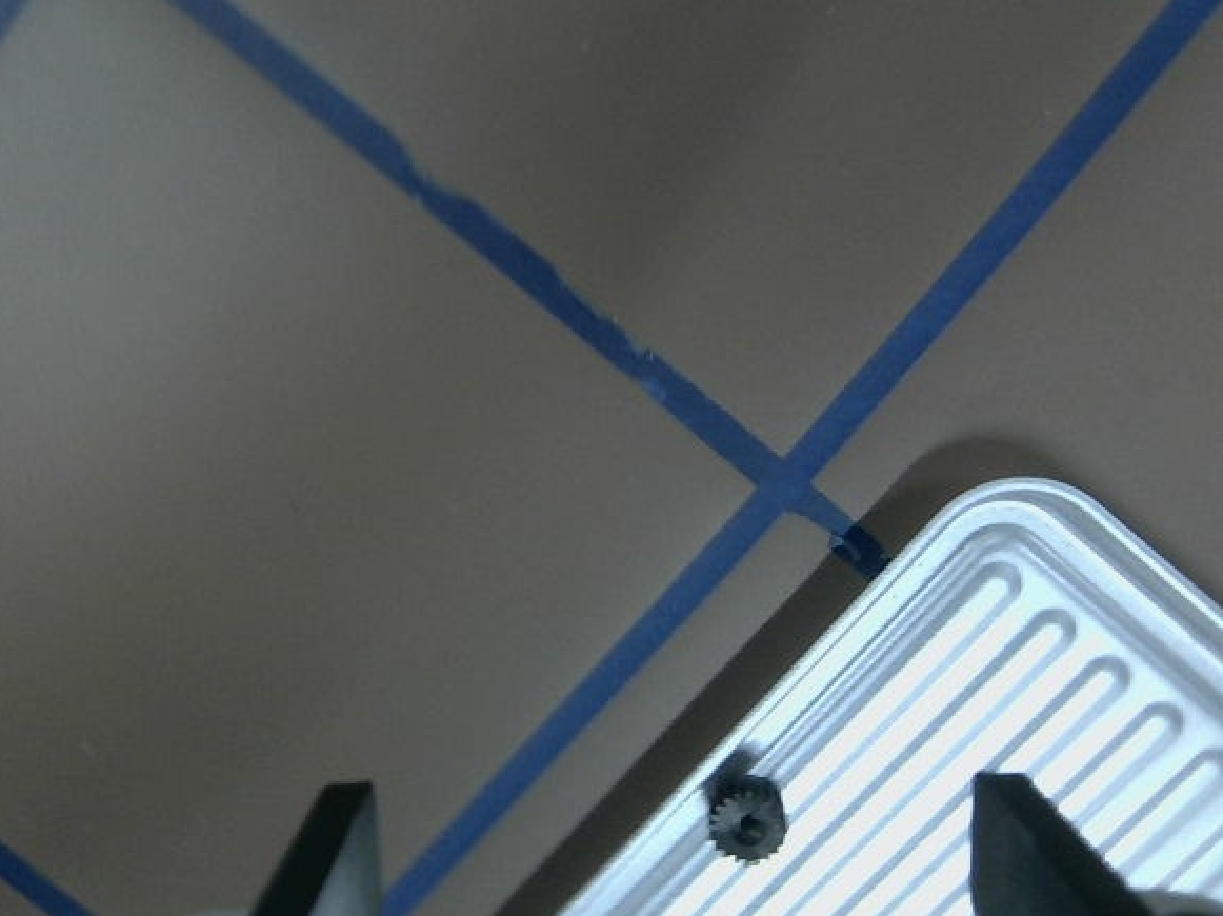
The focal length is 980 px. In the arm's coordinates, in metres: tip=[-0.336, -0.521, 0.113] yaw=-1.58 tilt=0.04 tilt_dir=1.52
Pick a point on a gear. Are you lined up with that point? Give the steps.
Gear: pixel (748, 826)
Spot straight below the gripper: (656, 610)
Gap right in the picture: about 0.024 m
Gap up in the picture: about -0.059 m
Picture right, in the arm's axes = (cos(yaw), sin(yaw)) = (cos(-1.58), sin(-1.58)) = (-0.009, -1.000)
Picture up, in the arm's axes = (-sin(yaw), cos(yaw)) = (1.000, -0.009)
Move = gap right * picture right + gap up * picture up = 0.024 * (-0.009, -1.000) + (-0.059) * (1.000, -0.009) = (-0.059, -0.023) m
New position = tip + move = (-0.336, -0.521) + (-0.059, -0.023) = (-0.395, -0.544) m
Length of the move = sqrt((-0.059)^2 + (-0.023)^2) = 0.063 m
Lined up (within 0.02 m)? 0.063 >= 0.02, so no
